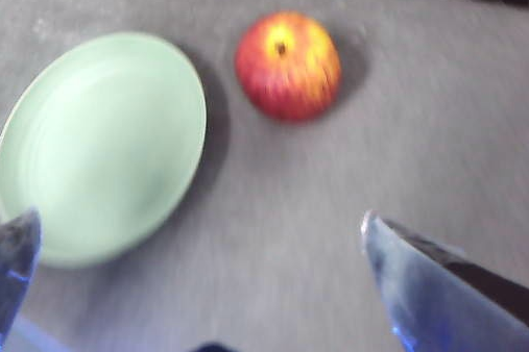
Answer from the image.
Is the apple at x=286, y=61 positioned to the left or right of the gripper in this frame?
right
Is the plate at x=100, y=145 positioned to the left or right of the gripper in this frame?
left
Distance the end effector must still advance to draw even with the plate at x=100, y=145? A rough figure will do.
270 mm
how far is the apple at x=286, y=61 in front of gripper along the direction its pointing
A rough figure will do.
192 mm
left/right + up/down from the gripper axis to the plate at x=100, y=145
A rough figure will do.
92 mm to the left and 88 mm down
